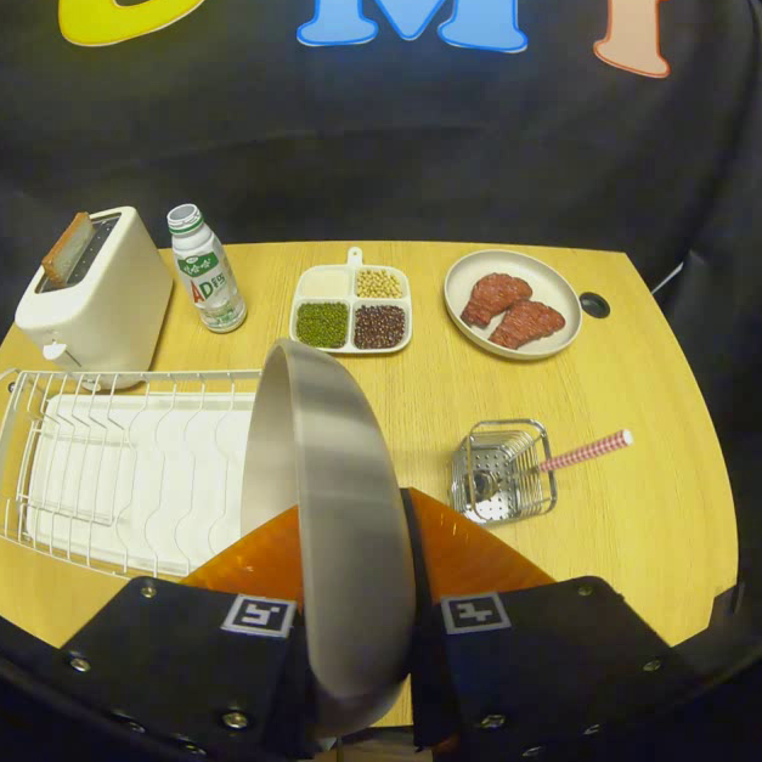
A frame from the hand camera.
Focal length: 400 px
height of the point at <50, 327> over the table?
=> The point at <50, 327> is 15.3 centimetres above the table.
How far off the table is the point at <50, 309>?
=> The point at <50, 309> is 16.3 centimetres above the table.
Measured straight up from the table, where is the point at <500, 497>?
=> The point at <500, 497> is 1.9 centimetres above the table.
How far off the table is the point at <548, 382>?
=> Relative to the table, the height of the point at <548, 382> is 0.0 centimetres.
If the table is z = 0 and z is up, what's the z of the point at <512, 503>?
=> Measured up from the table, the point at <512, 503> is at 1.7 centimetres.
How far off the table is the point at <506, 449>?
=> Measured up from the table, the point at <506, 449> is at 1.7 centimetres.
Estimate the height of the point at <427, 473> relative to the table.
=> Measured up from the table, the point at <427, 473> is at 0.0 centimetres.
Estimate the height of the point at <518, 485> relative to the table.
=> Relative to the table, the height of the point at <518, 485> is 2.0 centimetres.
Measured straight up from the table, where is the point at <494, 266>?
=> Measured up from the table, the point at <494, 266> is at 1.5 centimetres.
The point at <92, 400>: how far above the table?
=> Measured up from the table, the point at <92, 400> is at 1.6 centimetres.
